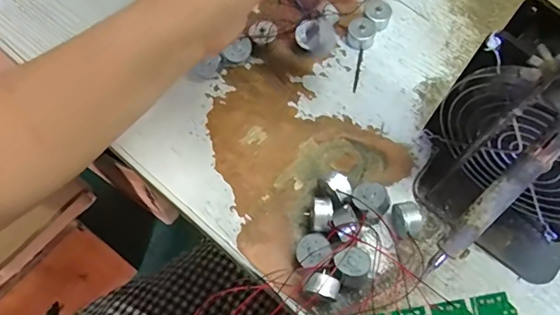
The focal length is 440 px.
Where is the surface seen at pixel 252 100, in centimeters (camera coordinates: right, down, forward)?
(-2.2, -4.6, 35.4)

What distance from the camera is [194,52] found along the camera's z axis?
0.26 metres

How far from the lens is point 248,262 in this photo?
30.2 cm

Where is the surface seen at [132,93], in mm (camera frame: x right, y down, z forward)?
(-85, -37, 257)

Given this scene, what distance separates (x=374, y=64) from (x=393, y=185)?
10.7 centimetres

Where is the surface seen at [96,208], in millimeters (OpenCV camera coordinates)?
(-438, 122, 1063)

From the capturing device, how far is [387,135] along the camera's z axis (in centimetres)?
34.3

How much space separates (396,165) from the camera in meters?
0.33

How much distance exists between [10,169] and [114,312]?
0.25 m

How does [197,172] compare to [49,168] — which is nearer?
[49,168]

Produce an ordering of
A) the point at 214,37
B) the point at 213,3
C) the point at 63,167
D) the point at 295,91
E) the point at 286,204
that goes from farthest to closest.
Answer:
the point at 295,91 > the point at 286,204 > the point at 63,167 > the point at 214,37 > the point at 213,3

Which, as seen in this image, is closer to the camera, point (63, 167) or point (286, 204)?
point (63, 167)

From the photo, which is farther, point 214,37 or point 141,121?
point 141,121

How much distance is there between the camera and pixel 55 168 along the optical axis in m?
0.28

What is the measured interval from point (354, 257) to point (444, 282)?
0.07m

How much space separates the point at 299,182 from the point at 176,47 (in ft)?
0.44

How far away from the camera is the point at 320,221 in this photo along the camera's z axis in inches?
11.52

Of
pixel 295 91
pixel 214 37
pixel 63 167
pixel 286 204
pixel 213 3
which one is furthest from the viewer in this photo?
pixel 295 91

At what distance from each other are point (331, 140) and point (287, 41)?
97 mm

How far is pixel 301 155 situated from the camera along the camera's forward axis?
33.5 centimetres

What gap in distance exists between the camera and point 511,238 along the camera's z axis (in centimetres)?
31.1

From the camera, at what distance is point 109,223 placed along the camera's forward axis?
1092 mm

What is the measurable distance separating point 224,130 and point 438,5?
0.725 ft
